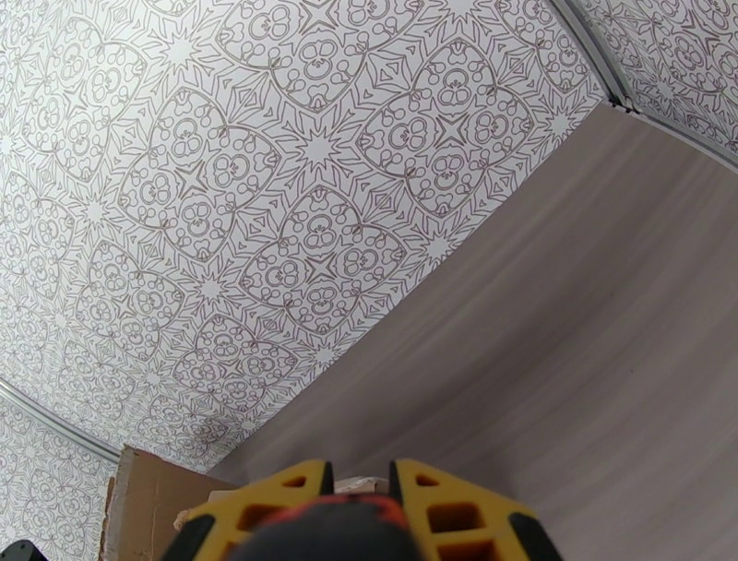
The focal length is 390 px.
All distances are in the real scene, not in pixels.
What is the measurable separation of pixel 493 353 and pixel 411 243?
206 mm

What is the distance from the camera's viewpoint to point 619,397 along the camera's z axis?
0.763 feet

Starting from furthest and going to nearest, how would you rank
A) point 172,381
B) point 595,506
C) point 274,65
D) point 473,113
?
point 172,381 → point 473,113 → point 274,65 → point 595,506

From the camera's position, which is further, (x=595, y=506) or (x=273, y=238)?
(x=273, y=238)

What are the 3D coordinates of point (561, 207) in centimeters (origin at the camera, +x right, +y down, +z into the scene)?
(21.6, -8.2, 37.7)

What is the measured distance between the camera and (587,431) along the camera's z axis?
24.0cm

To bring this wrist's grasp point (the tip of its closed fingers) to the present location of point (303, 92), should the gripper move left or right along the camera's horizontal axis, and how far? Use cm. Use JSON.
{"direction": "left", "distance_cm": 7.0}

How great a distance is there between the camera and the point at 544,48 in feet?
1.227

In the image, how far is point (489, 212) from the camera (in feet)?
1.641

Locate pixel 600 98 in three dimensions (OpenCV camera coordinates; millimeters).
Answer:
(332, -258, 413)

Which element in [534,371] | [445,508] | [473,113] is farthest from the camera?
[473,113]

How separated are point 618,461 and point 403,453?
0.229 metres

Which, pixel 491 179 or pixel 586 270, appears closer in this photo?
pixel 586 270

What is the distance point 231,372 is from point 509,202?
1.640ft

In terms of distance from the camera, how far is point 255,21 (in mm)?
335

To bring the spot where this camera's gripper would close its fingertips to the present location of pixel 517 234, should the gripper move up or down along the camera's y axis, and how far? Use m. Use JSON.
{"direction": "up", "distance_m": 0.103}

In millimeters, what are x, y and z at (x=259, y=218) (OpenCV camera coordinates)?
(-131, -80, 469)

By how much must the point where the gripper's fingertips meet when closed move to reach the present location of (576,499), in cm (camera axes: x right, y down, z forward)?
(15.5, 11.1, 12.5)

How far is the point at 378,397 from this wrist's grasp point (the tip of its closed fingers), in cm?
38.0

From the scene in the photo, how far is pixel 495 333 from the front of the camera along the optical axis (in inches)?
14.62

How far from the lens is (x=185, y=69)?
35.2cm

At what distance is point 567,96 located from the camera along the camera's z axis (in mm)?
411

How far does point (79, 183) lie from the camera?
0.399m

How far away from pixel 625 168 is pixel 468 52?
222 millimetres

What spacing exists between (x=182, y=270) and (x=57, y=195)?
0.234m

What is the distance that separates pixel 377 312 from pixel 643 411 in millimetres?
408

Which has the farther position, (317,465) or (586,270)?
(586,270)
